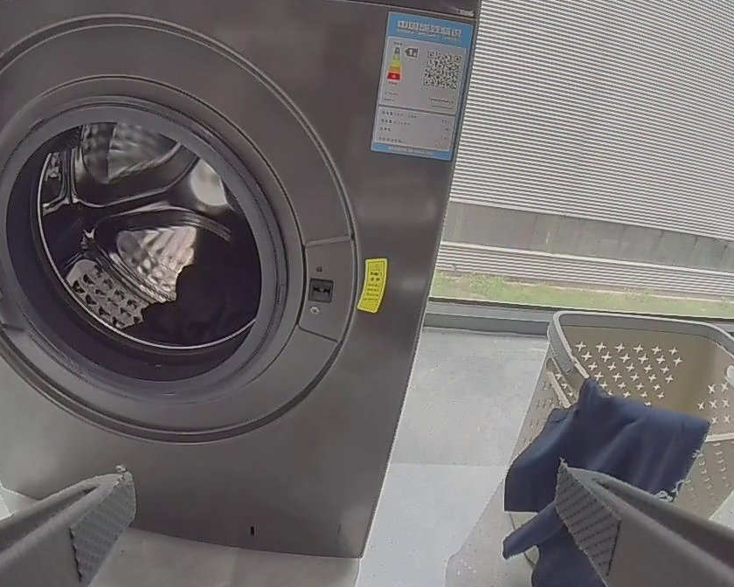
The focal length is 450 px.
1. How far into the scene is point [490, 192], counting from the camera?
118.7 centimeters
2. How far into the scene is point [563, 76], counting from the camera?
104.3 centimeters
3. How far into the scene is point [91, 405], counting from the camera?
49.4 centimeters
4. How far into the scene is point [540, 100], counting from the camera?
107.2 centimeters
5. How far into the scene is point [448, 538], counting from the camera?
70.4 centimeters
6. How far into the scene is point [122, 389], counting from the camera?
47.3 centimeters
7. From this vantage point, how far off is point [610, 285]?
136.3 centimeters
